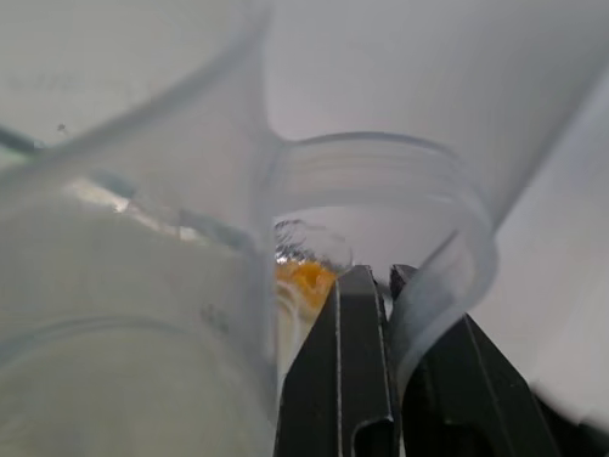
Question: Estimate depth: the spot at [389, 355]. I need it in m. No need to be exact.
Answer: 0.07

Question: Work out how far the spot at [372, 306] is from the camera's viewpoint. I need it in m. No need to be exact.
Answer: 0.07

Question: the depth at the spot at [439, 359]? I need it in m. No need to be exact.
Answer: 0.07

Question: camera to the spot at [456, 427] distance pls
I need it in m. No need to be exact.
Answer: 0.06

Question: camera to the spot at [356, 379] distance pls
I need it in m. No need to be exact.
Answer: 0.06

